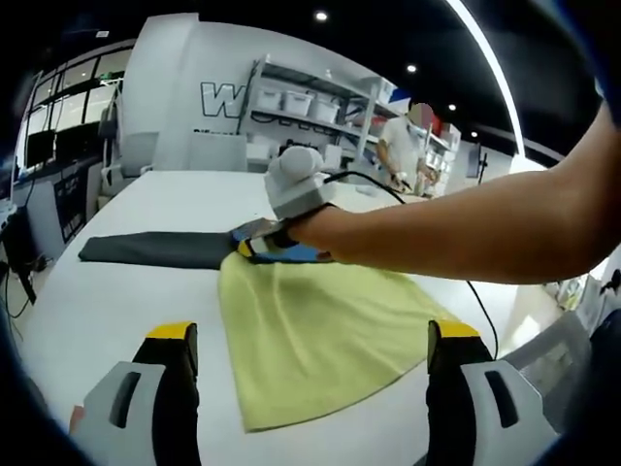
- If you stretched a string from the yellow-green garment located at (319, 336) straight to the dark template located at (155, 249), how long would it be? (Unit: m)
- approx. 0.302 m
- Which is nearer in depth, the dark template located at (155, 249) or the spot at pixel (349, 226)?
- the spot at pixel (349, 226)
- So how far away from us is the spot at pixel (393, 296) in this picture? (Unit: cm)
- approx. 32.5 cm
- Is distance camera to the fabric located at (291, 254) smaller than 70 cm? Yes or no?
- yes
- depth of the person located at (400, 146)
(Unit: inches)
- approx. 58.7 in
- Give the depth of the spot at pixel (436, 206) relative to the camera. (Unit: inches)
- approx. 5.9 in
